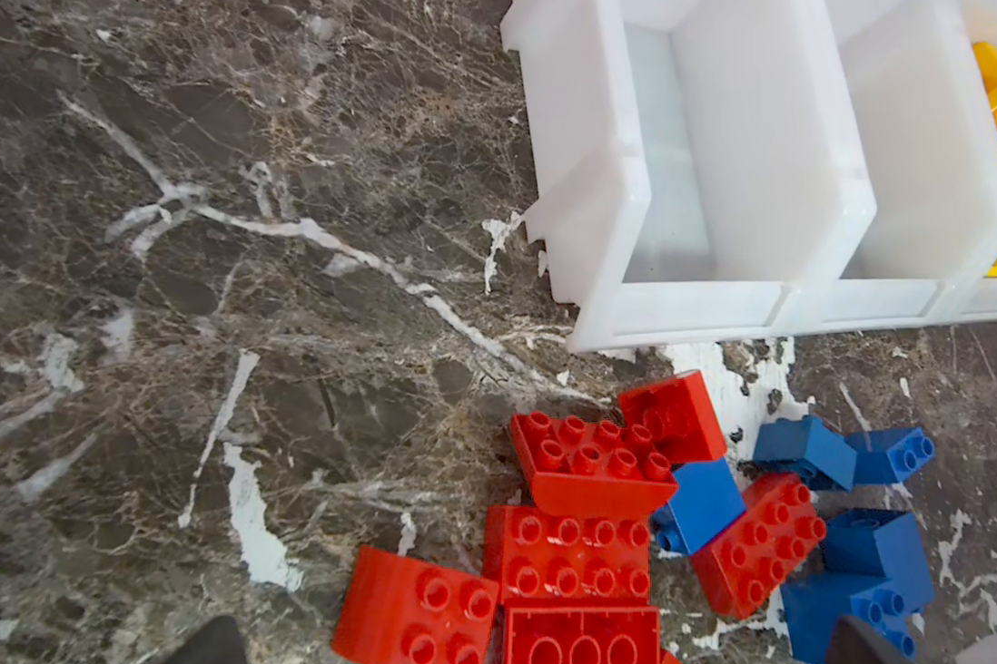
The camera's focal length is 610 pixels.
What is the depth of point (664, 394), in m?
0.26
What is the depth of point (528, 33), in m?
0.28
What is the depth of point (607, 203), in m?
0.22
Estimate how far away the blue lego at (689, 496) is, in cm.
24.7
